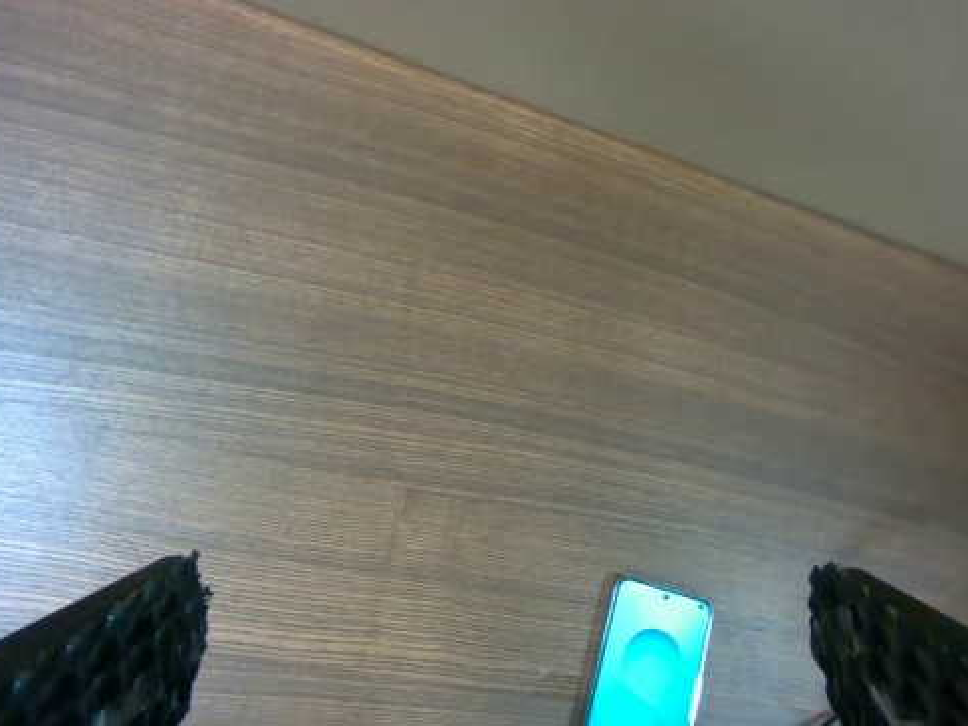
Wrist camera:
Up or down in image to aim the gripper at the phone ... down
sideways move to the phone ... right 7.8cm
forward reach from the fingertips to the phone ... 20.6cm
